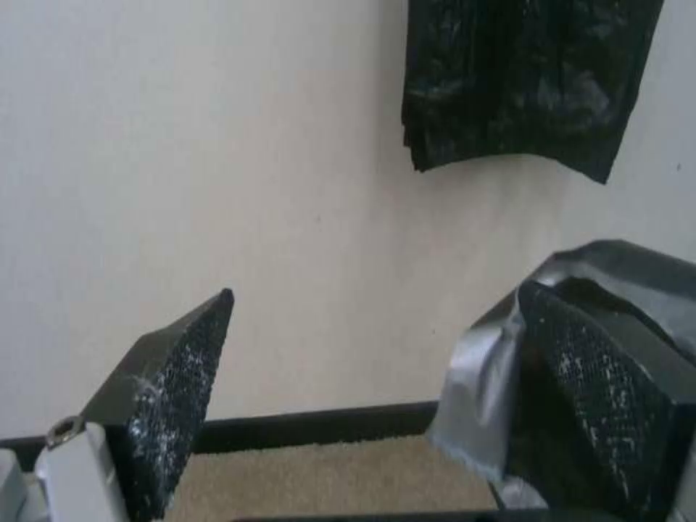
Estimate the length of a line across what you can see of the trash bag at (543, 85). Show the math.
Actual size ≈ 27.2 cm
Opposite edges: (405, 76), (637, 92)
Size in pixels = √((637 - 405)² + (92 - 76)²) = 233 px
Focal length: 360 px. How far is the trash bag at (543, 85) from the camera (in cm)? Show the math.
Depth = focal length · actual size / size in pixels = 360 · 27.2 / 233 = 42.0 cm
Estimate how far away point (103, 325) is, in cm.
53.7
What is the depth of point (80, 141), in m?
0.447
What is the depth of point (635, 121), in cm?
52.6
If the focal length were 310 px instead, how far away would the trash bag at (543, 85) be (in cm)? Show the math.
Depth = focal length · actual size / size in pixels = 310 · 27.2 / 233 = 36.2 cm
